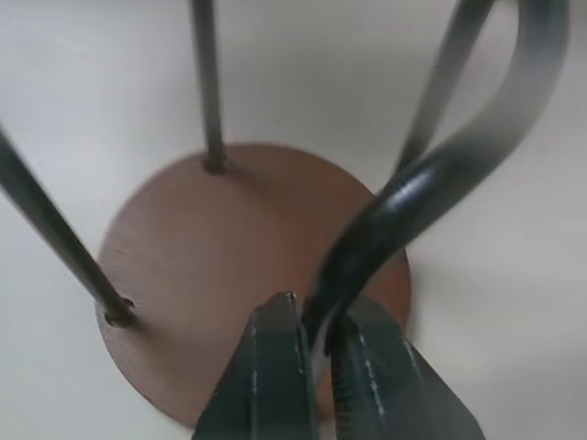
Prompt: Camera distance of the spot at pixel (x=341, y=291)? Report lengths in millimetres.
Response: 74 millimetres.

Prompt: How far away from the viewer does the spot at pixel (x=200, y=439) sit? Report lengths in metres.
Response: 0.061 metres.

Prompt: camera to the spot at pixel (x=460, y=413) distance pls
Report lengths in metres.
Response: 0.065 metres.

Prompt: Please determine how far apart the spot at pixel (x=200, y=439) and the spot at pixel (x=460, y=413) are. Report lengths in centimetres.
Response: 3.2 centimetres.

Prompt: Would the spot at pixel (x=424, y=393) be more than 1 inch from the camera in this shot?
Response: Yep.

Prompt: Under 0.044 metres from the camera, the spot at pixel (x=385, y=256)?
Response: Nope.

